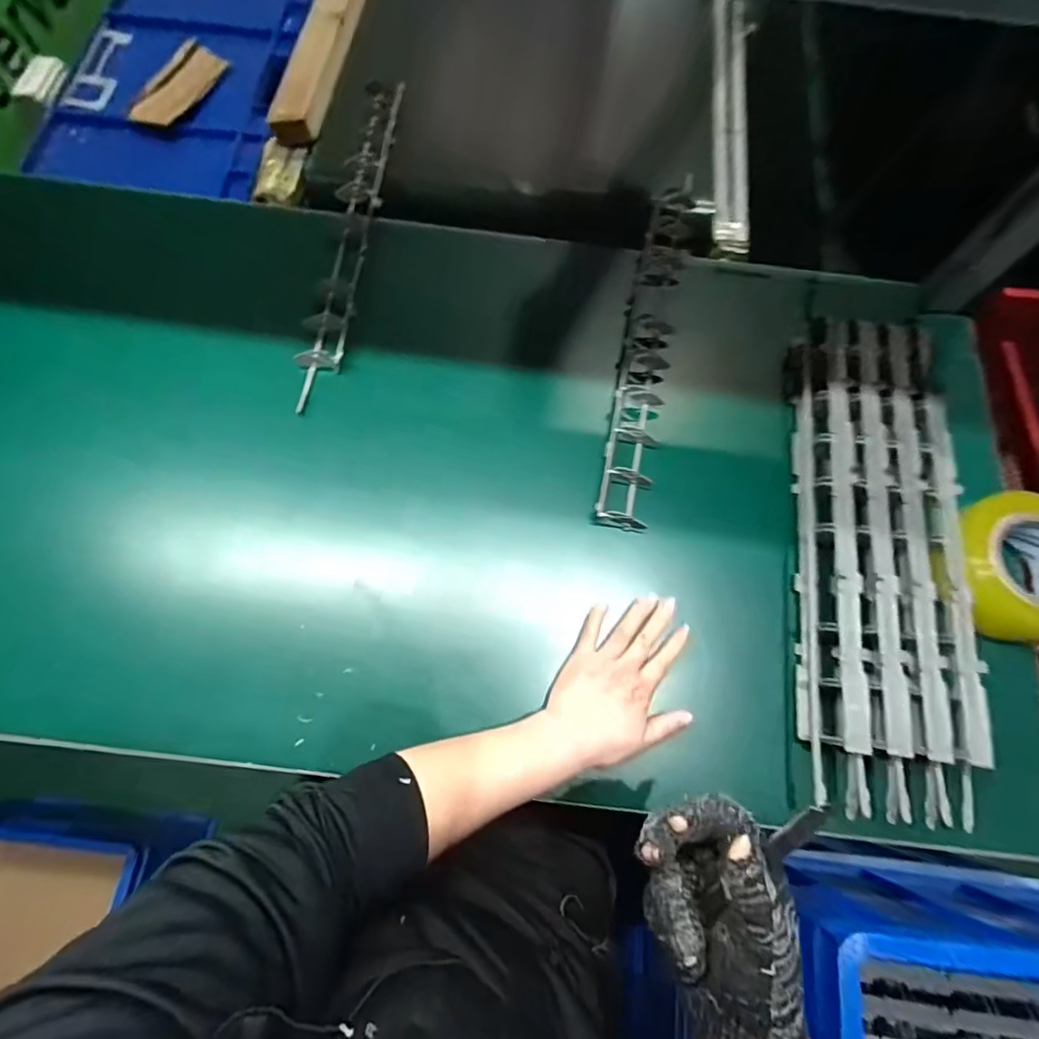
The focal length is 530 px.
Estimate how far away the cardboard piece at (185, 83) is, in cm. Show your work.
Edges: (212, 51), (143, 126)
Physical size ≈ 14.7 cm
Size in pixels = √((212 - 143)² + (126 - 51)²) = 102 px
Depth = focal length × physical size / size in pixels = 530 × 14.7 / 102 = 76.4 cm
